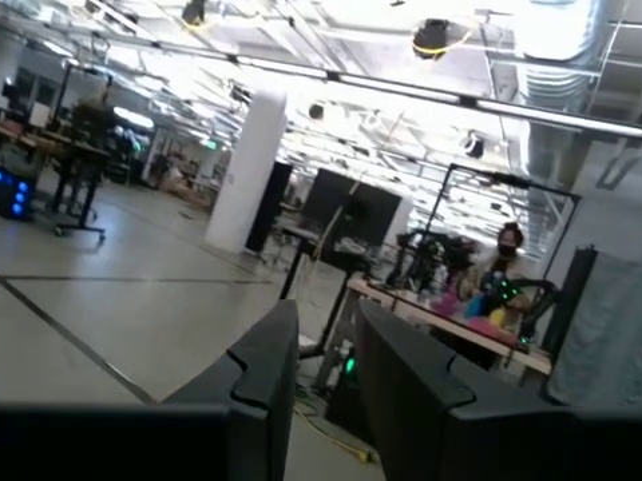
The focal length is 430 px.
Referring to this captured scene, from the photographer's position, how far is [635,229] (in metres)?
4.954

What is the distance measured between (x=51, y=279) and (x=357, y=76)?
152.86 inches

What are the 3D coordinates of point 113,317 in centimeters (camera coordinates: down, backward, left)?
(54.9, -298.8, 148.5)

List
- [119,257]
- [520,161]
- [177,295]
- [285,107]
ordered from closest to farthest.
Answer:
1. [177,295]
2. [119,257]
3. [520,161]
4. [285,107]

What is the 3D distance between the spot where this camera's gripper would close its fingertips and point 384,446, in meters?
0.034

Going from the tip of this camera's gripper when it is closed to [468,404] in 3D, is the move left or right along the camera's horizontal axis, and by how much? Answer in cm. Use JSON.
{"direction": "right", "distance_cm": 1.8}

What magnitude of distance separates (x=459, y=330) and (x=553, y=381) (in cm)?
63.4

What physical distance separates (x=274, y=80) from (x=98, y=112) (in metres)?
2.538

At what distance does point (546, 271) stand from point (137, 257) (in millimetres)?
4501

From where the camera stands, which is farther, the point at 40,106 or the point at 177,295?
the point at 40,106

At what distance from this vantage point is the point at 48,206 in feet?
15.100

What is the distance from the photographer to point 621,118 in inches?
183.62

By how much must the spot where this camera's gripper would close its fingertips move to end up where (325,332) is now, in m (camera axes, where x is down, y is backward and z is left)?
(0.718, -3.409, -0.029)

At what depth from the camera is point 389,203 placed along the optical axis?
3297 millimetres

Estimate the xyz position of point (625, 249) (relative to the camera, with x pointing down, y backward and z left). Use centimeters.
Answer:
(9.6, -496.9, -327.9)

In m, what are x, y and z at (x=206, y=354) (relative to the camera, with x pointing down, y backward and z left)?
(0.804, -3.001, 0.807)

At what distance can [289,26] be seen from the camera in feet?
15.752

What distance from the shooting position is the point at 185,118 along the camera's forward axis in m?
6.279

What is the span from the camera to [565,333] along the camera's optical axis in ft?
8.814

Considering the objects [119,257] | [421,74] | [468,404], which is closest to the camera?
[468,404]

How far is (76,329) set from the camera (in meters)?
2.600

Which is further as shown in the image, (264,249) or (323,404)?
(264,249)

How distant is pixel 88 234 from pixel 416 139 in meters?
4.216

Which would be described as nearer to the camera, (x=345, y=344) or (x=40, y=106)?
(x=345, y=344)

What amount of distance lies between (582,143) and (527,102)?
1.141m

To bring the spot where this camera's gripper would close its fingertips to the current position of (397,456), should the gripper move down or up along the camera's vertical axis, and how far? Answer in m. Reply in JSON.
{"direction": "down", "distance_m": 0.019}

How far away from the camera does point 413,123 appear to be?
19.186 feet
